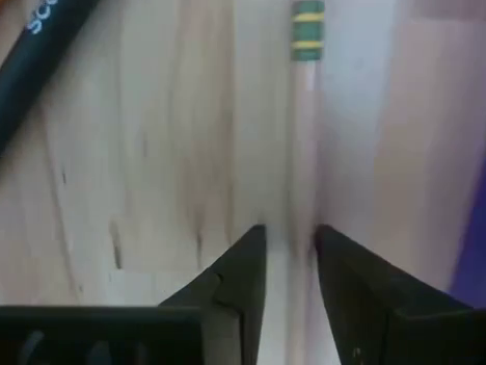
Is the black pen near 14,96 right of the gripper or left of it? left
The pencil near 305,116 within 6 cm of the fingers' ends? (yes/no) yes
